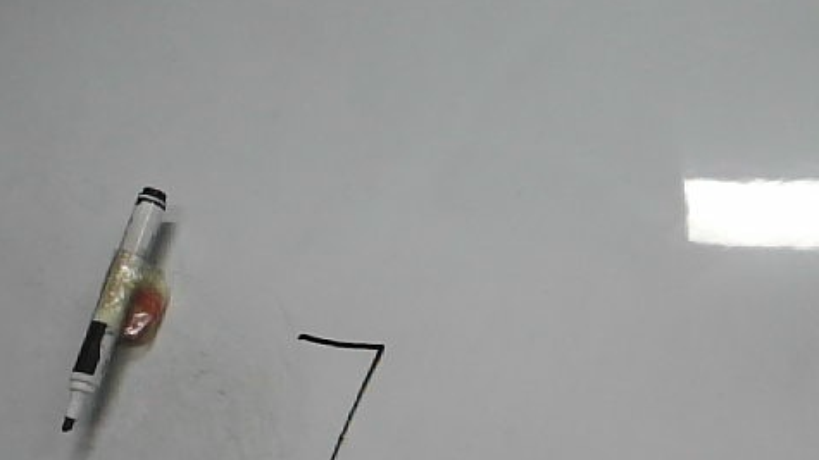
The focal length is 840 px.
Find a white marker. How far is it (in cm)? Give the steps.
Pixel: (130, 261)
Edges: (63, 429), (159, 191)
Size in the image = √((159 - 63)² + (429 - 191)²) = 257 px
Real size ≈ 13.8 cm
Distance = focal length × real size / size in the image = 840 × 13.8 / 257 = 45.1 cm
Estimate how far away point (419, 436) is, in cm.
38.5
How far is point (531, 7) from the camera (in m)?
0.448
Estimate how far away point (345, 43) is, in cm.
48.8
